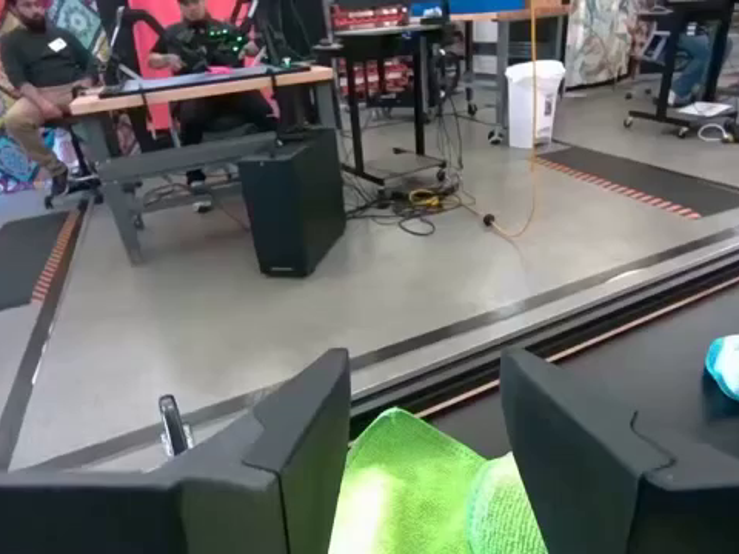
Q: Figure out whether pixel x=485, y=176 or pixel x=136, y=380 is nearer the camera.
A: pixel x=136, y=380
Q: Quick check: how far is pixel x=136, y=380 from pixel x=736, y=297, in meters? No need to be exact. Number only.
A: 1.7
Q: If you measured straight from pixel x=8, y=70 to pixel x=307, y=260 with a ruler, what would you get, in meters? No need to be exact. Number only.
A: 2.2
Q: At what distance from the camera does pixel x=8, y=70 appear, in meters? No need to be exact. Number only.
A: 2.8
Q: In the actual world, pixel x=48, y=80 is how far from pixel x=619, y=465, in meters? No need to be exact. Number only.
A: 3.5
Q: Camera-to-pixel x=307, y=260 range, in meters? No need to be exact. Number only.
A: 2.1
